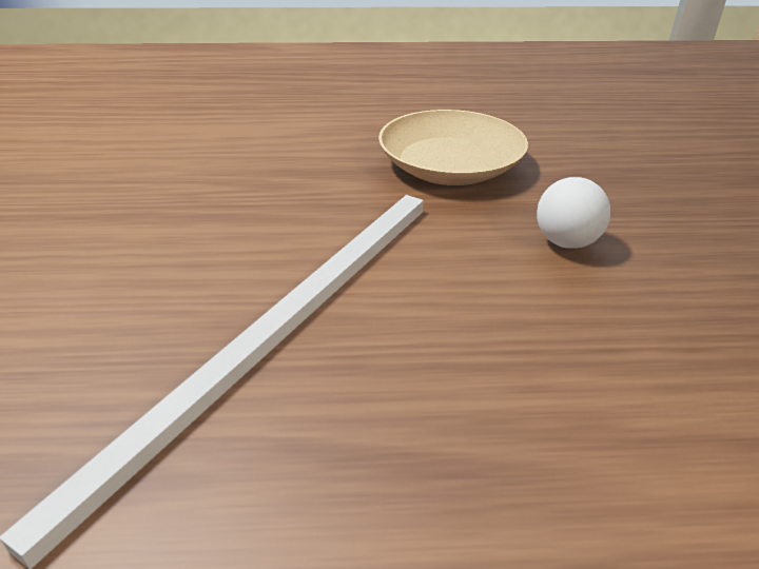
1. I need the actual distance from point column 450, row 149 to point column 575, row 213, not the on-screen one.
Around 6 in
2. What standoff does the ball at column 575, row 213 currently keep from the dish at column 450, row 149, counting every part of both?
Around 2 in
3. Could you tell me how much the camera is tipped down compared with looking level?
Around 37°
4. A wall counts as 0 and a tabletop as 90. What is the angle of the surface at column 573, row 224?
Around 10°
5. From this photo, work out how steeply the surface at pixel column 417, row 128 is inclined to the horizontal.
Around 45°
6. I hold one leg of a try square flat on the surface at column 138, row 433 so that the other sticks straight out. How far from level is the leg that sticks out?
Around 90°
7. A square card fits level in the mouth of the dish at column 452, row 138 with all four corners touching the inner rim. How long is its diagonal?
Around 4 in
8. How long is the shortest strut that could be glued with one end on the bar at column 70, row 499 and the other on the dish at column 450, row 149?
Around 1 in
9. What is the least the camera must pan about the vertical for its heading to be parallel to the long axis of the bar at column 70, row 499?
Around 31°
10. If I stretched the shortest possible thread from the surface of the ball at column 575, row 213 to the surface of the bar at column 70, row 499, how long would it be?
Around 3 in
